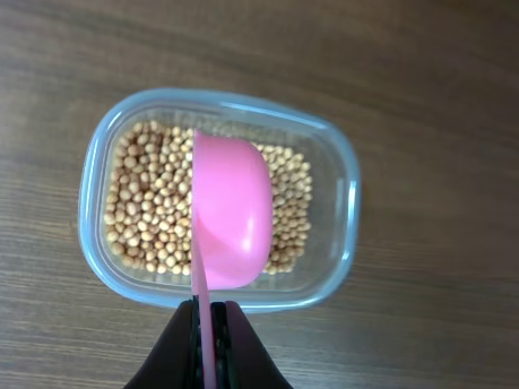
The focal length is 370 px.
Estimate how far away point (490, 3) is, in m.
0.354
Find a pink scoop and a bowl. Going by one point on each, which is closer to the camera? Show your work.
Pink scoop: at (232, 213), depth: about 14.0 cm
Bowl: at (234, 115), depth: about 21.5 cm
Depths: 14.0 < 21.5
Closer to the camera: pink scoop
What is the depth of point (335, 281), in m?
0.219
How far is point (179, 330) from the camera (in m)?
0.074
